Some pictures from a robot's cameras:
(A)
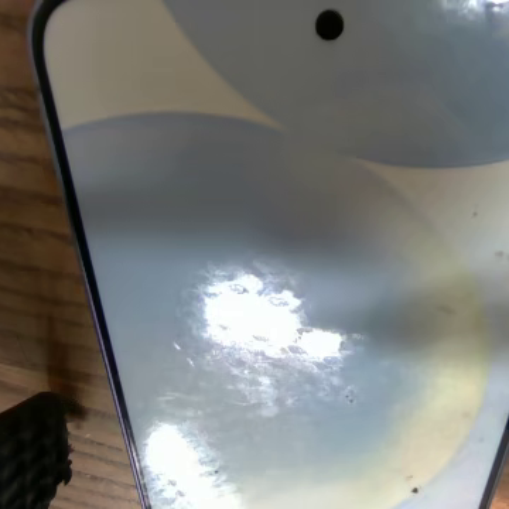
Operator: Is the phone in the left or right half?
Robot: right
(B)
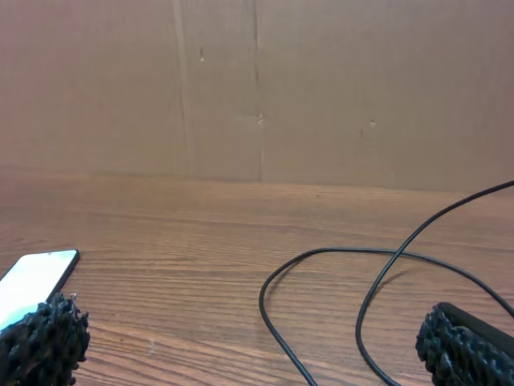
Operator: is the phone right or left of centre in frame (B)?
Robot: left
